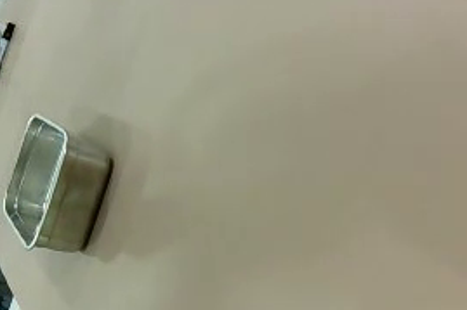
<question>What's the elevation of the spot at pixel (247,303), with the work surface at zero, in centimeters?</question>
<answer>0.0</answer>
